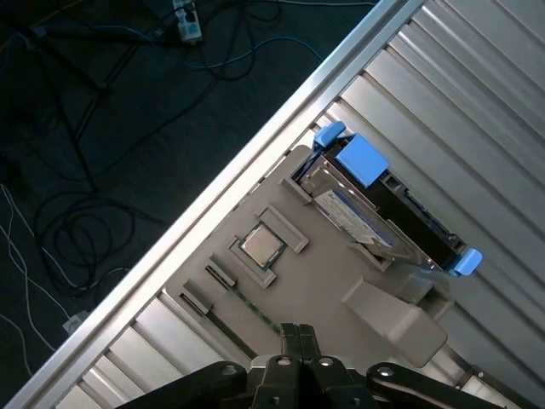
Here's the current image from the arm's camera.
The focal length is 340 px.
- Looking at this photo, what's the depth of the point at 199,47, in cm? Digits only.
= 120.4
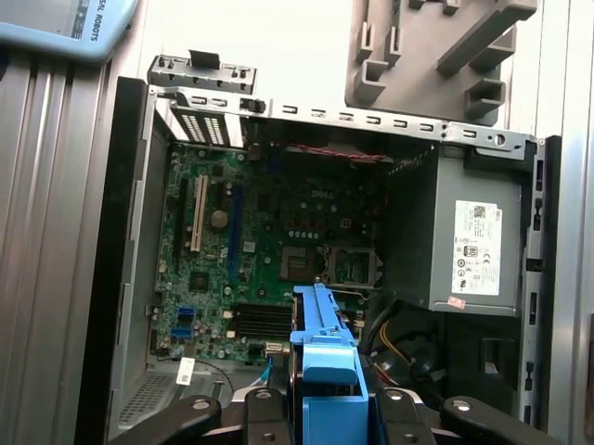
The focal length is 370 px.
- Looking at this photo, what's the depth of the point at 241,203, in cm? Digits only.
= 42.2
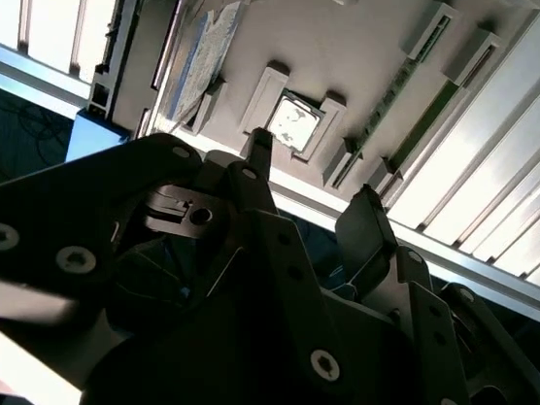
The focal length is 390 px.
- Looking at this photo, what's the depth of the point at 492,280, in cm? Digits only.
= 37.6
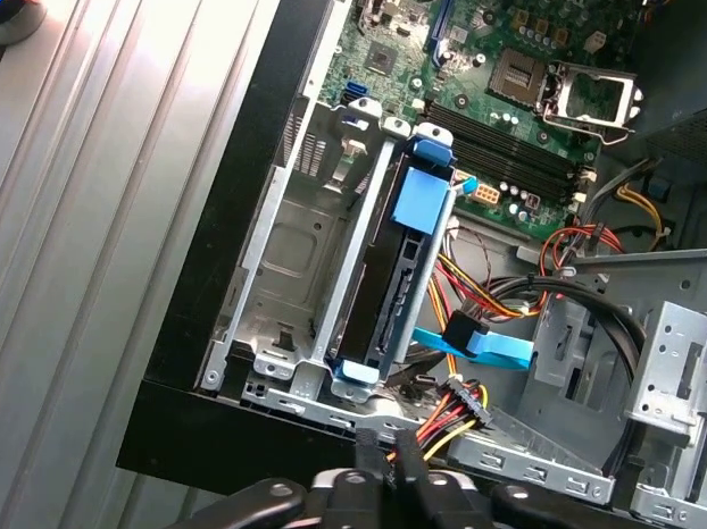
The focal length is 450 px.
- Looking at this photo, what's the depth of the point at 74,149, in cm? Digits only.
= 33.0
